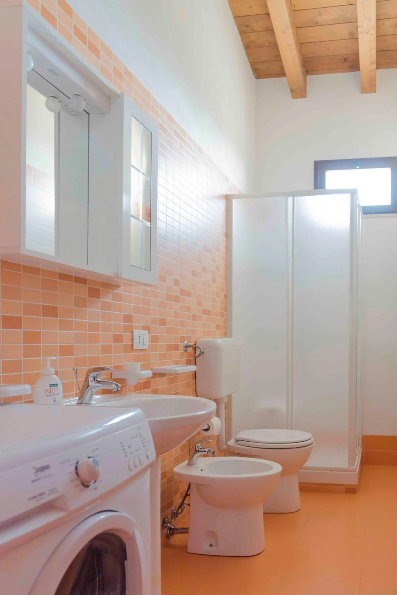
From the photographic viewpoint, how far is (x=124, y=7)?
7.63 ft

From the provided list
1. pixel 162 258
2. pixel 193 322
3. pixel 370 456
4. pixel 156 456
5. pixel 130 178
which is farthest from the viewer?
pixel 370 456

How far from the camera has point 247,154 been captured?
4625 mm

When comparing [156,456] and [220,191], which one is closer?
[156,456]

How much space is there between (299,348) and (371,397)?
1091 mm

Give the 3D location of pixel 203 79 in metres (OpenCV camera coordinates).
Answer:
(0.03, -1.26, 3.43)

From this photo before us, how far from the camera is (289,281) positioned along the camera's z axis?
386 centimetres

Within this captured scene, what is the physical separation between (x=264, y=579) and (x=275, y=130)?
3.59 meters

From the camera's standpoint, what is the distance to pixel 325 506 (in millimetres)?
3391

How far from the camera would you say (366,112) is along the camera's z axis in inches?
187

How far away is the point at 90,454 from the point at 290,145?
431 centimetres

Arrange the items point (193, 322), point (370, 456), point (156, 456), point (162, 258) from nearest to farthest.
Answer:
point (156, 456)
point (162, 258)
point (193, 322)
point (370, 456)

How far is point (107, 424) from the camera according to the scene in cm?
105

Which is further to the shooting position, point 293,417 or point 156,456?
point 293,417

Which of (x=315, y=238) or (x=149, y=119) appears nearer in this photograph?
(x=149, y=119)

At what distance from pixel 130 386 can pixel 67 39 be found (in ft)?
4.14

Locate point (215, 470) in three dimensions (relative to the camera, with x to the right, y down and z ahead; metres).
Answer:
(0.08, 0.82, 2.79)

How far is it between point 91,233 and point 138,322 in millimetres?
581

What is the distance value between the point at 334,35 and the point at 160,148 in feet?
7.81

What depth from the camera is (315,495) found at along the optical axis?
11.9ft

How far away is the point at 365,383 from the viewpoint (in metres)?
4.58

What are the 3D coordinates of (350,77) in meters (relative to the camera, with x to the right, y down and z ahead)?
(1.23, -1.78, 4.82)

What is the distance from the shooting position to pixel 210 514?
8.48 ft
